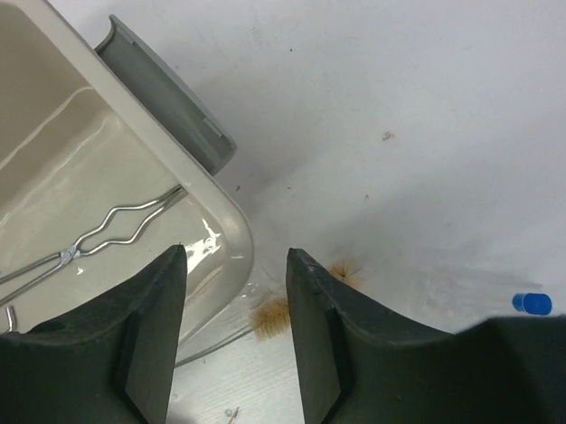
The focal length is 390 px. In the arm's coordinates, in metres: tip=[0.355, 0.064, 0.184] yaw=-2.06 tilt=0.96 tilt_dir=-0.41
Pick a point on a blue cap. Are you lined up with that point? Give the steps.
Blue cap: pixel (529, 302)
Going straight down, the gripper lands at: (244, 251)
Offset right in the picture ≈ 0.161 m
Offset up in the picture ≈ -0.031 m
Picture right, in the arm's axes = (cos(yaw), sin(yaw)) = (cos(-2.06), sin(-2.06)) = (-0.470, -0.883)
Picture up, in the arm's axes = (-sin(yaw), cos(yaw)) = (0.883, -0.470)
Move = offset right × picture right + offset up × picture up = 0.161 × (-0.470, -0.883) + (-0.031) × (0.883, -0.470) = (-0.103, -0.128) m
Target = tip + move = (0.355, 0.064) + (-0.103, -0.128) = (0.252, -0.064) m
Length of the move = √((-0.103)² + (-0.128)²) = 0.164 m
Lined up (within 0.02 m)? 0.164 ≥ 0.02, so no
